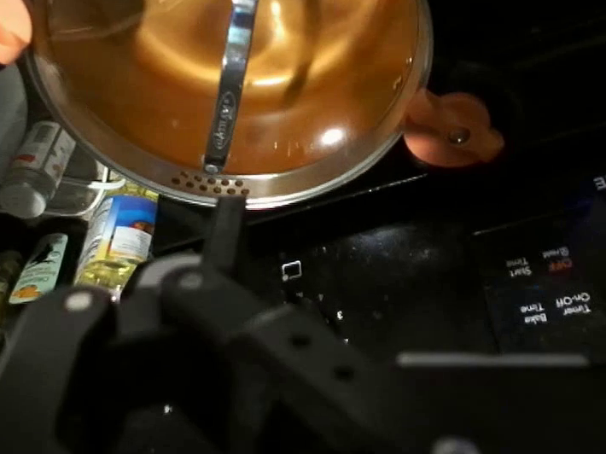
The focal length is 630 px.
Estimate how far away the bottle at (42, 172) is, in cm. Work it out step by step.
Actual size ≈ 4.4 cm
Opposite edges: (13, 158), (60, 182)
Apparent size = √((60 − 13)² + (182 − 158)²) = 53 px
Depth = focal length × actual size / apparent size = 630 × 4.4 / 53 = 52.3 cm
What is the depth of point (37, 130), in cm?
58.7
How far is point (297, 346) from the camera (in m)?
0.090
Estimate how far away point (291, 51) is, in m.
0.386
